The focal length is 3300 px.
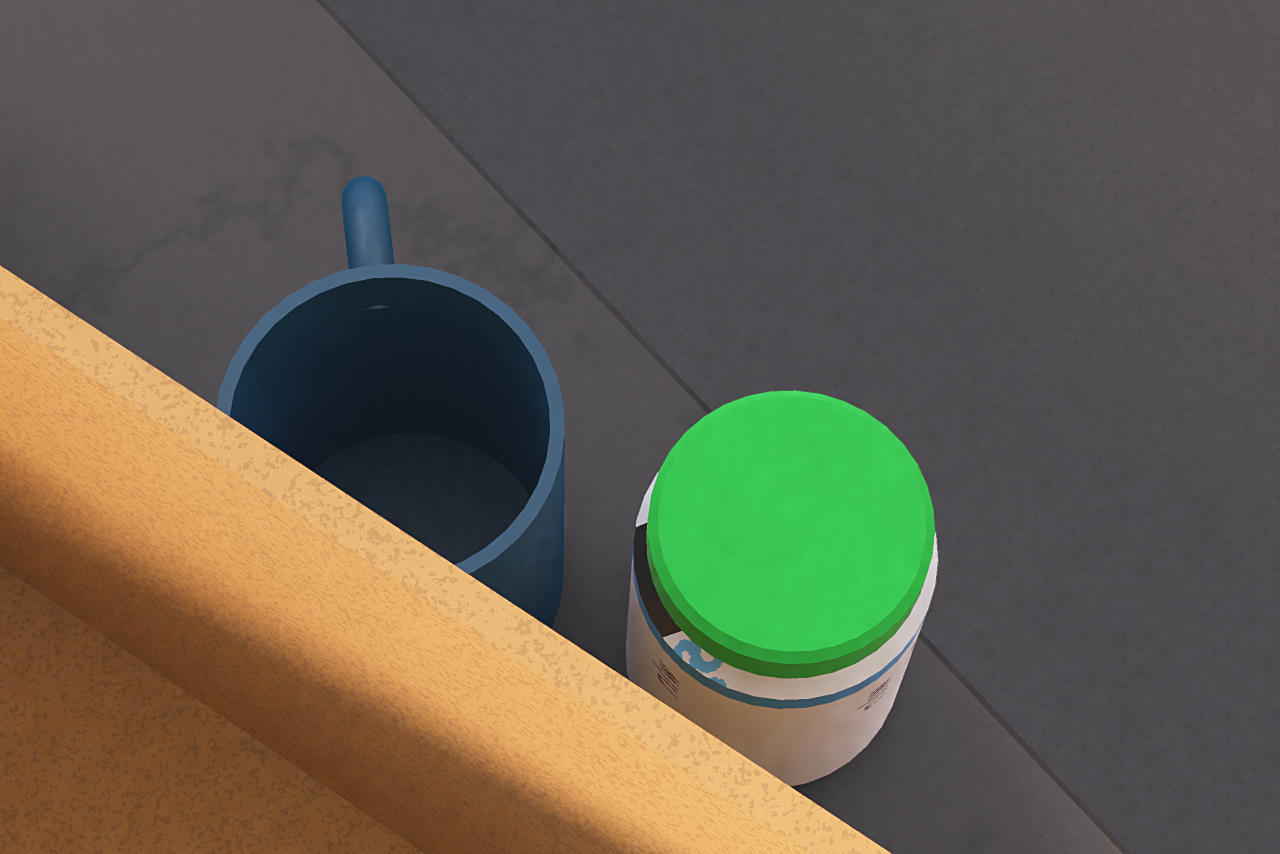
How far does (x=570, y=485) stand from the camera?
779 mm

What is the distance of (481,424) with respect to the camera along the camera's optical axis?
75.9cm

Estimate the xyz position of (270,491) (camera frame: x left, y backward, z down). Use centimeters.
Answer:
(6.1, -54.5, 1.1)

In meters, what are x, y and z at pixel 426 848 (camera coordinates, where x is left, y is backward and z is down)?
(0.048, -0.737, 0.094)

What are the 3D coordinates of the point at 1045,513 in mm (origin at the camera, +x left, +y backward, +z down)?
(-204, -1664, 44)

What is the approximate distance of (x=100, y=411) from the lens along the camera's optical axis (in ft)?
1.86

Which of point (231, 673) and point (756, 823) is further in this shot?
point (231, 673)

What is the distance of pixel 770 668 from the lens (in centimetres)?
66.5

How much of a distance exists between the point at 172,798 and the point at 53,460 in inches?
5.65

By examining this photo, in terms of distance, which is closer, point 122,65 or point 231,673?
point 231,673

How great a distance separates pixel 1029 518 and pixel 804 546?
3.313 feet

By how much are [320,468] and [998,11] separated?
1046 millimetres

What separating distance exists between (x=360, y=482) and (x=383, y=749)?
11.7cm

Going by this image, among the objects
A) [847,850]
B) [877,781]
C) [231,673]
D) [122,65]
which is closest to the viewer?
[847,850]

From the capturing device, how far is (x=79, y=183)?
0.80 metres

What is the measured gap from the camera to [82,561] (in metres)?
0.70

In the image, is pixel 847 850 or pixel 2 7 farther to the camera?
pixel 2 7

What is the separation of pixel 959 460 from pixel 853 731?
959 mm

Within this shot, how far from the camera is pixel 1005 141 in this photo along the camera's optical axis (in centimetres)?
173.3

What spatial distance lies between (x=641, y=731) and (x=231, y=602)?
0.13m

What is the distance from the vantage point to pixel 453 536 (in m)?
0.77

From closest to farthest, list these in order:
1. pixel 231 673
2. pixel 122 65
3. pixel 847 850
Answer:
1. pixel 847 850
2. pixel 231 673
3. pixel 122 65

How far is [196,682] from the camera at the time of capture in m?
0.74
